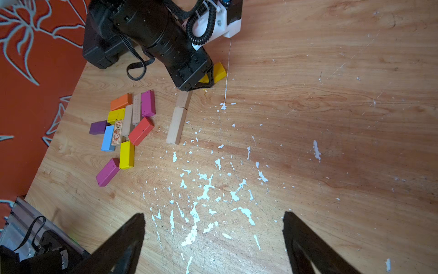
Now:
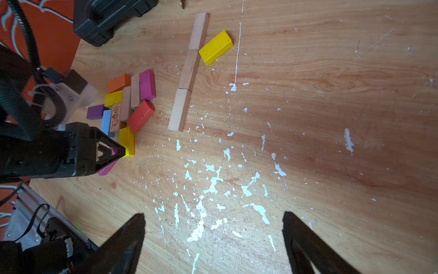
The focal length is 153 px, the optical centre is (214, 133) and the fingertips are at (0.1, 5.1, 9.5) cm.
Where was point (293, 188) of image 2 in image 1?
[274, 192]
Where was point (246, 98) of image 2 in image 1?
[234, 115]
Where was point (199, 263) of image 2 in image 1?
[192, 265]
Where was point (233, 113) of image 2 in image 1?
[223, 128]
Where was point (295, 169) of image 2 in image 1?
[275, 176]
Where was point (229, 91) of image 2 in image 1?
[219, 109]
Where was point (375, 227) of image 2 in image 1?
[340, 222]
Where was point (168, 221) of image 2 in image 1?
[164, 227]
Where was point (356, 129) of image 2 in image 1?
[322, 141]
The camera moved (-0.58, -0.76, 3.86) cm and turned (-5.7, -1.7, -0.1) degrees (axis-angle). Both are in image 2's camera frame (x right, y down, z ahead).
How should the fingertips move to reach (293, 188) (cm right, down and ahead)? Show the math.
Same point in image 1: (274, 192)
Lens distortion: small
Without the rotation = (274, 192) rotated by (5.7, 1.7, 0.1) degrees = (277, 176)
Shift in x = 277 − 293 = -16 px
Pixels from centre = 277 − 214 = 63 px
Depth = (focal length × move right − pixels from centre × move ahead) / shift = (153 × (-0.58) − 63 × 3.86) / (-16) = (-88.74 − 243.18) / (-16) = -331.92 / (-16) = 20.7 cm
Right of the camera ≈ 10.7 cm
Down from the camera ≈ 7.0 cm
Offset = (right, down, depth) − fingertips = (10.7, 7.0, 20.7) − (0.1, 5.1, 9.5) = (10.6, 1.9, 11.2) cm
Between the fingers? no
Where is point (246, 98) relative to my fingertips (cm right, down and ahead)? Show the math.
Same point in image 1: (234, 115)
Lens distortion: small
Without the rotation = (234, 115) rotated by (5.7, 1.7, 0.1) degrees = (239, 99)
Shift in x = 239 − 246 = -7 px, too small to triangulate
Estimated depth ≈ 25.7 cm
Right of the camera ≈ 5.3 cm
Down from the camera ≈ -5.5 cm
Offset = (right, down, depth) − fingertips = (5.3, -5.5, 25.7) − (0.1, 5.1, 9.5) = (5.2, -10.6, 16.2) cm
Between the fingers? no
